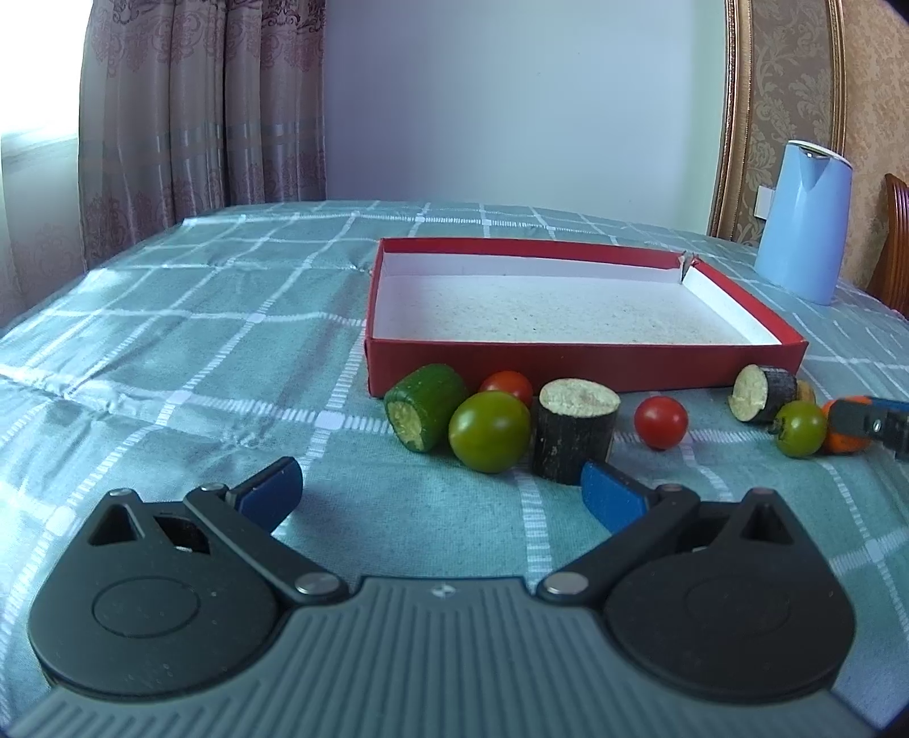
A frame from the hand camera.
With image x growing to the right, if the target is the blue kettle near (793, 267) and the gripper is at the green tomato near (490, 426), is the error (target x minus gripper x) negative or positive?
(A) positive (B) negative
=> A
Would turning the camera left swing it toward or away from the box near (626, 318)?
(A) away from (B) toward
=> A
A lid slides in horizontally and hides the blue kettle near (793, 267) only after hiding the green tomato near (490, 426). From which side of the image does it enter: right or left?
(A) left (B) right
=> A
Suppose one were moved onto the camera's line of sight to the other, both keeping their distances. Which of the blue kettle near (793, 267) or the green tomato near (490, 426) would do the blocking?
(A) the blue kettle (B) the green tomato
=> B
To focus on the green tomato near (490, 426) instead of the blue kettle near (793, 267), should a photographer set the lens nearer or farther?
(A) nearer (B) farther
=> A
